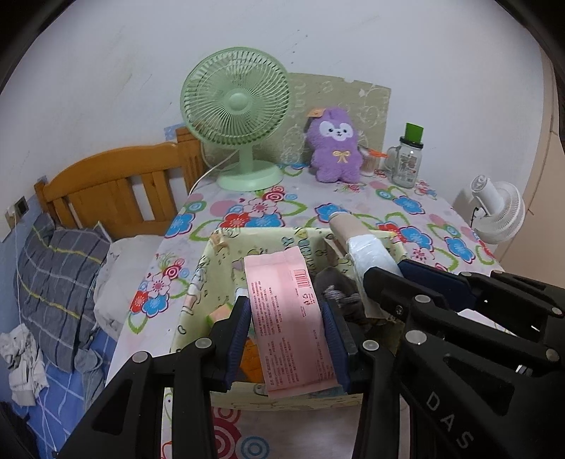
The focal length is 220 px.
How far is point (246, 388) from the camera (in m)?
0.108
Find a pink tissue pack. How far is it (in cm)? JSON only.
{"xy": [297, 365], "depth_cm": 10.0}
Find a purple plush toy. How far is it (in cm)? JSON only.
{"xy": [336, 158], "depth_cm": 50.1}
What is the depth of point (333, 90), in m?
0.493
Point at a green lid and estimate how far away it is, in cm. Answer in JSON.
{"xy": [412, 134], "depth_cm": 45.3}
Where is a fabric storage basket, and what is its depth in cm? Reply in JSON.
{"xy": [218, 278], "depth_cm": 20.7}
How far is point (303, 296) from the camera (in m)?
0.123
